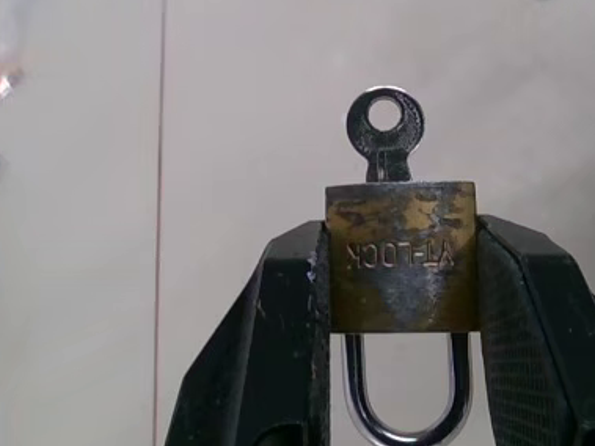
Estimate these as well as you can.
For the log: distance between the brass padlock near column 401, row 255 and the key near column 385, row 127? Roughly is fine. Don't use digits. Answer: one inch
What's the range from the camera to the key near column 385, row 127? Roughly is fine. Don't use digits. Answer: four inches
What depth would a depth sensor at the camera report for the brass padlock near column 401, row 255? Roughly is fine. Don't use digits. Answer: four inches
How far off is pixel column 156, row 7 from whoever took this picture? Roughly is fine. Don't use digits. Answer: fourteen inches
